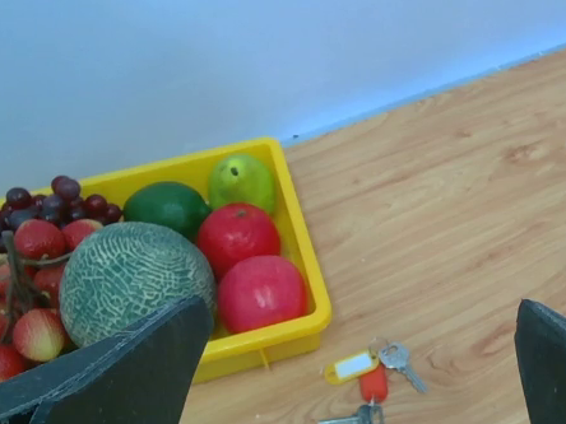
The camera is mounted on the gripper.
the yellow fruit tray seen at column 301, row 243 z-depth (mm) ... 489
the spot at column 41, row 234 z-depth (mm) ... 477
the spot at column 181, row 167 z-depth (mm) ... 596
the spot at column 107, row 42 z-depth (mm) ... 568
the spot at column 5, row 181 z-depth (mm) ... 621
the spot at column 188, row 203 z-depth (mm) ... 566
